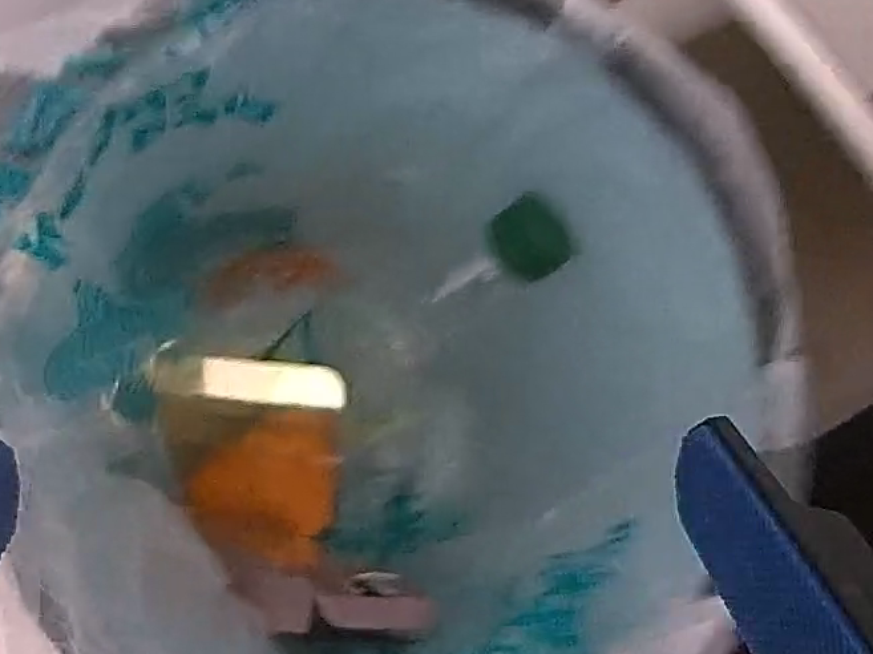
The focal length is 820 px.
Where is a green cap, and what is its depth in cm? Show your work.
Pixel: (532, 235)
Endpoints: (505, 208), (555, 271)
Apparent size = √((555 − 505)² + (271 − 208)²) = 80 px
Real size ≈ 3.2 cm
Depth = focal length × real size ÷ apparent size = 820 × 3.2 ÷ 80 = 32.8 cm
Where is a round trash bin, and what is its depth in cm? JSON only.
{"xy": [738, 193], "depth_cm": 24.1}
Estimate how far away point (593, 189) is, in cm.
28.6
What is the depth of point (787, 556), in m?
0.073
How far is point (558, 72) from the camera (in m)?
0.264
